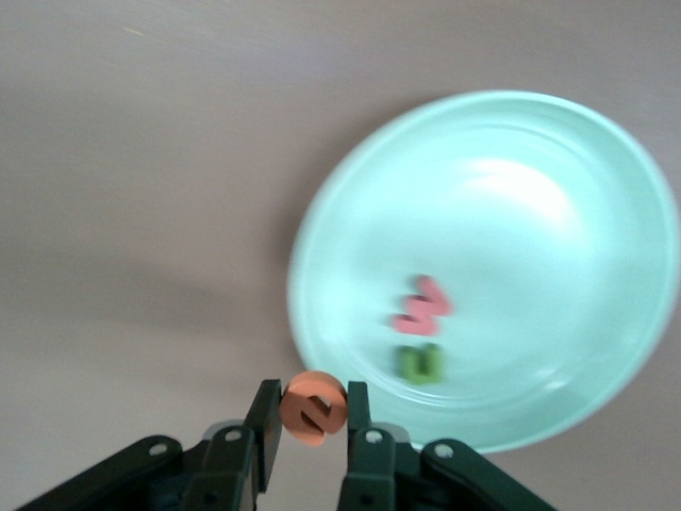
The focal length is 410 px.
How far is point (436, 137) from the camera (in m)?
0.202
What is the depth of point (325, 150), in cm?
21.2
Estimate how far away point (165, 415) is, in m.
0.256
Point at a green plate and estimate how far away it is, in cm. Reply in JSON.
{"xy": [553, 160], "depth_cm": 20.9}
